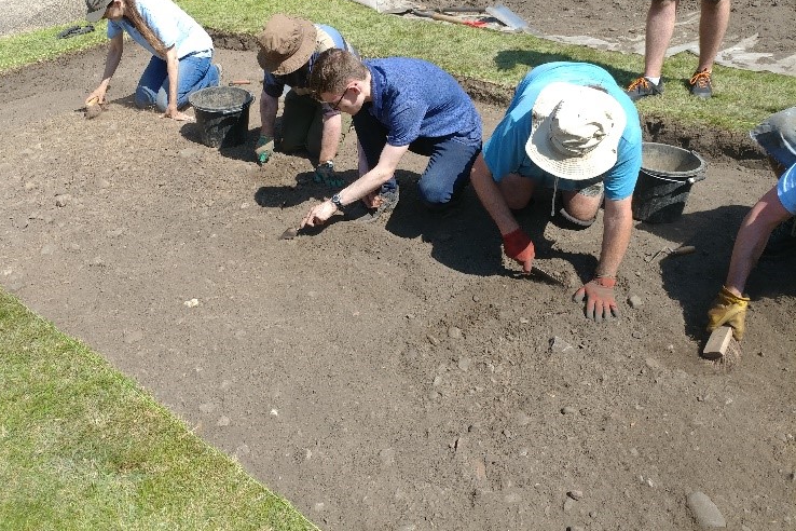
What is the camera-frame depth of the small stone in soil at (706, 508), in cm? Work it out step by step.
Edges: (691, 492), (719, 529)
Real size across the line of sight ≈ 17.7 cm
Size in pixels = √((719 − 691)² + (529 − 492)²) = 46 px
Focal length ≈ 780 px
Depth = focal length × real size ÷ size in pixels = 780 × 17.7 ÷ 46 = 300.1 cm
